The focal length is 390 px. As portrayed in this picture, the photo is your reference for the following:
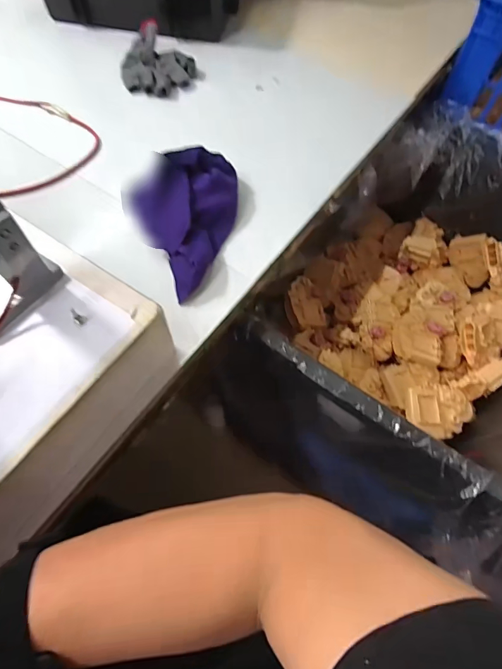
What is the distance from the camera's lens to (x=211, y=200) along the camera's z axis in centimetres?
40.2

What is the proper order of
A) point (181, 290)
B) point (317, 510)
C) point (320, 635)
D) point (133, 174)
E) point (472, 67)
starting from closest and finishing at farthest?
1. point (320, 635)
2. point (317, 510)
3. point (181, 290)
4. point (133, 174)
5. point (472, 67)

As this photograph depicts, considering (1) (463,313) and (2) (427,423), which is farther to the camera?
(1) (463,313)

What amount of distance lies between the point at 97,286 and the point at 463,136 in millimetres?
622

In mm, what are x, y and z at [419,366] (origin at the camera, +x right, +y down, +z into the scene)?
(259, 49, 594)

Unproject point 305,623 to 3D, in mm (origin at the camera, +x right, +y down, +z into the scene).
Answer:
(23, 123, 164)

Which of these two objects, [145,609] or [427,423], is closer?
[145,609]

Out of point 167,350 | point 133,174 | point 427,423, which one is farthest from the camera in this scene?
point 427,423

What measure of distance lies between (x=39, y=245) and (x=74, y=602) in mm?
252

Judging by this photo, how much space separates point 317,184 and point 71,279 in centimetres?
30.9

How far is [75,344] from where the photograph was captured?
27.9 centimetres

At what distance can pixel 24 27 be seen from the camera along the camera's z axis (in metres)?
0.585

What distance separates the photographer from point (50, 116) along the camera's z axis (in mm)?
488

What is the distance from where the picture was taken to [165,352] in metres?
0.323

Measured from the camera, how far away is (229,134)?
1.717ft

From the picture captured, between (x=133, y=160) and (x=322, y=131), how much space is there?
0.258m

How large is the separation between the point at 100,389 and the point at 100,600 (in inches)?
5.24

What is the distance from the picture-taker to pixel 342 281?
71.4cm

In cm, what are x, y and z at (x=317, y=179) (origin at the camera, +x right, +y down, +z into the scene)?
(8.2, -19.0, 47.3)

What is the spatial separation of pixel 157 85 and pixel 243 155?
0.480 ft

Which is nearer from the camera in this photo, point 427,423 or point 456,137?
point 427,423

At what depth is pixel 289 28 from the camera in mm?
607

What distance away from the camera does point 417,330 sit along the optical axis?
1.974 ft
